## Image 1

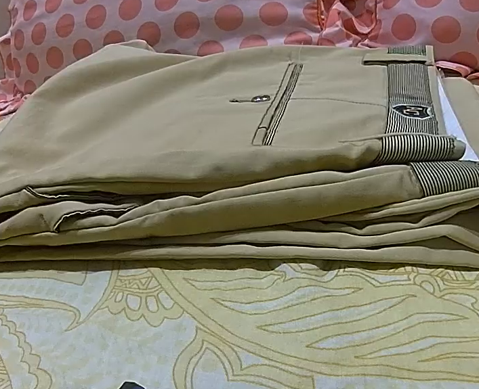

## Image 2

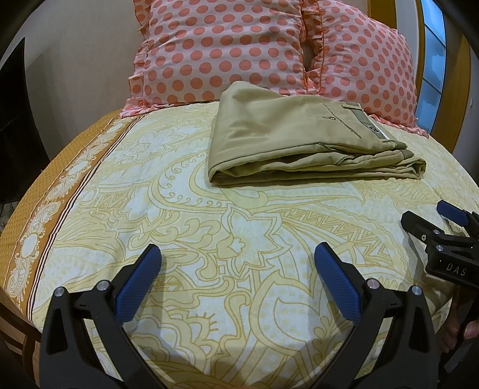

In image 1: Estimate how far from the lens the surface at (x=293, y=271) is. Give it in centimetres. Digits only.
15.4
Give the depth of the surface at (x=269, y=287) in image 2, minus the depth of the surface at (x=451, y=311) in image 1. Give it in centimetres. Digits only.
-2.6
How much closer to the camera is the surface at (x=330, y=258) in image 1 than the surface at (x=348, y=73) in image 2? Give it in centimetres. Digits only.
18.4
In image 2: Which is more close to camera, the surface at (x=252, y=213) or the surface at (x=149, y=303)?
surface at (x=149, y=303)
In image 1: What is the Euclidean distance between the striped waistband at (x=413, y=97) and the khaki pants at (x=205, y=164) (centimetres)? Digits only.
15.6
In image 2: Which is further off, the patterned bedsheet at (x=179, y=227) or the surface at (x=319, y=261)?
patterned bedsheet at (x=179, y=227)
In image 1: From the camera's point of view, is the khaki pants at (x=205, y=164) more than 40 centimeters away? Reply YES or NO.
NO
